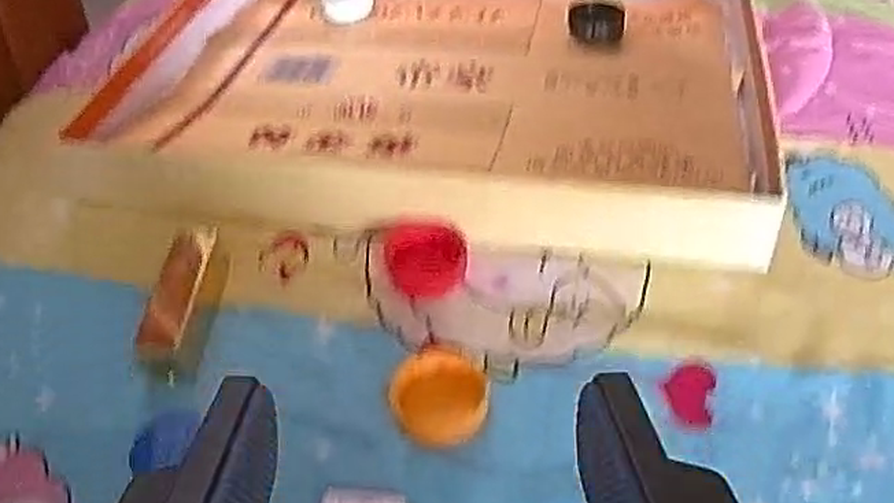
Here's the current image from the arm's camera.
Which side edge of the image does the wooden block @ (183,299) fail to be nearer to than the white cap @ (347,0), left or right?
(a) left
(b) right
b
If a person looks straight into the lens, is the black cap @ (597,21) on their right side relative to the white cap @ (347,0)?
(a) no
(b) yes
a
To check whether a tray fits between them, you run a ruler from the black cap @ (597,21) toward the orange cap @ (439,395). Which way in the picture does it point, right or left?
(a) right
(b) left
b
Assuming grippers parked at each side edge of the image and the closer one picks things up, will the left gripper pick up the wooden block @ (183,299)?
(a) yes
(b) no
a
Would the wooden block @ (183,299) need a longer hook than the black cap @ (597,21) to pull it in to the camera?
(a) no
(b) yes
a
